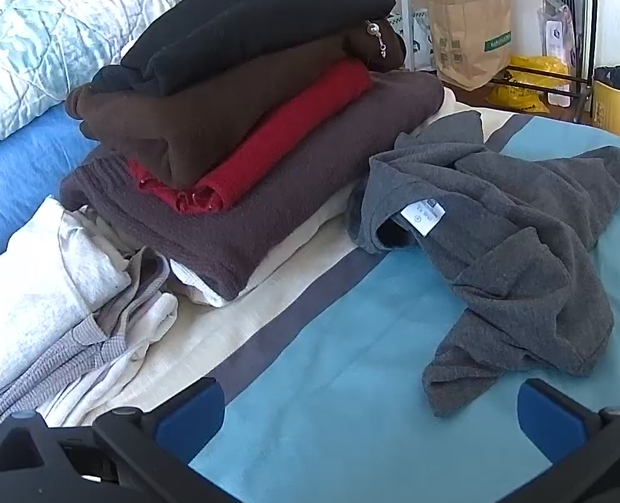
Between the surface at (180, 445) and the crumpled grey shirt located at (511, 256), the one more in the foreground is the surface at (180, 445).
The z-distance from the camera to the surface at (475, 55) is 135.7 cm.
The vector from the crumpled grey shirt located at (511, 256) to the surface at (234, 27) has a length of 24.1 cm.
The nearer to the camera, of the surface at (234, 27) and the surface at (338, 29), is the surface at (234, 27).
